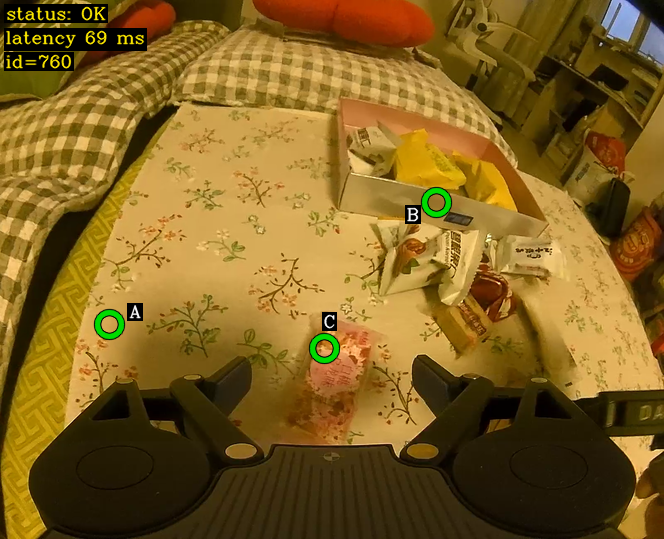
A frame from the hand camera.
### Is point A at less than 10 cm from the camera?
no

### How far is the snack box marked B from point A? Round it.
29 cm

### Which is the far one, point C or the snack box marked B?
the snack box marked B

